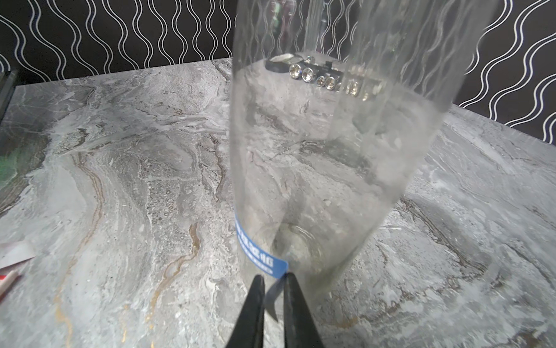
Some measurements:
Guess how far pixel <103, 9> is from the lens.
About 40.9 centimetres from the camera.
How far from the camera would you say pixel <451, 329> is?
15.9 centimetres from the camera.
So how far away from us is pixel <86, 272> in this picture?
Estimated at 16.3 centimetres.
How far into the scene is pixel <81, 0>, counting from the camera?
Pixel <81, 0> sits about 38.7 centimetres away.
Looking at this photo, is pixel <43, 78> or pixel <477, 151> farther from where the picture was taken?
The more distant is pixel <43, 78>.
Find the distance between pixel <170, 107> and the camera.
It's about 34.3 centimetres away.
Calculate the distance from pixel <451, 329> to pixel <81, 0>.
My estimate is 68.5 centimetres.
